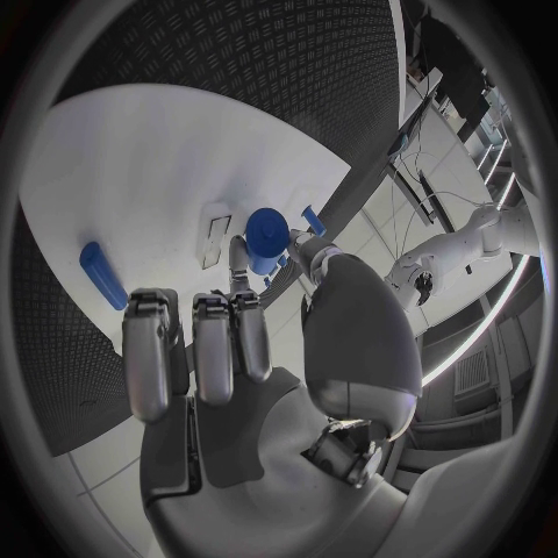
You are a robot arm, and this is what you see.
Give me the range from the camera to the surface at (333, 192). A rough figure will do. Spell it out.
Twenty-nine centimetres

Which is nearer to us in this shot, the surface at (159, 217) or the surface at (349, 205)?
The surface at (159, 217)

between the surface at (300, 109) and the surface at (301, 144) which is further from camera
The surface at (301, 144)

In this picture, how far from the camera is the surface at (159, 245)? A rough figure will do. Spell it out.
Ten centimetres

